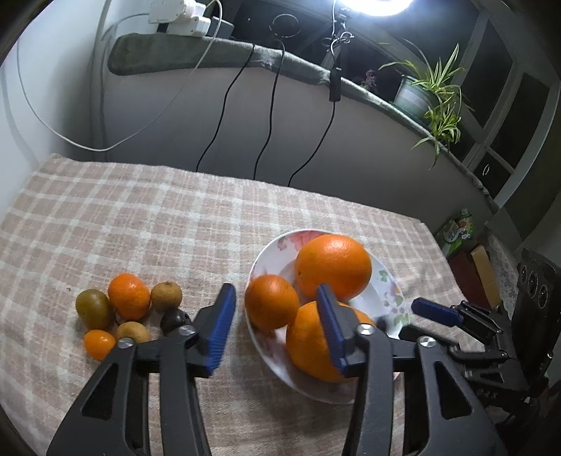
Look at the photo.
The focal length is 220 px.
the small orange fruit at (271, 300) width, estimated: 0.04m
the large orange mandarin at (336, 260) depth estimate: 0.17m
